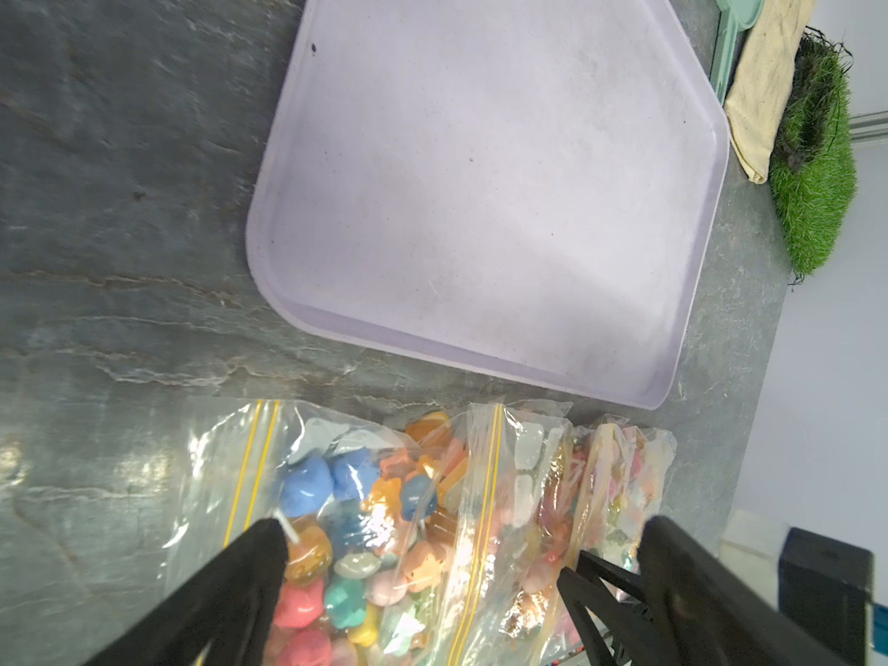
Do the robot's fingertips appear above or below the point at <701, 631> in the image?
above

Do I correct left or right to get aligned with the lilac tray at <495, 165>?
right

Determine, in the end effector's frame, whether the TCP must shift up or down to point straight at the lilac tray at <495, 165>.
up

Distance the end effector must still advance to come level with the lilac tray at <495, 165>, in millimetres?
around 158 mm

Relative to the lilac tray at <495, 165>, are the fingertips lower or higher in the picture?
lower

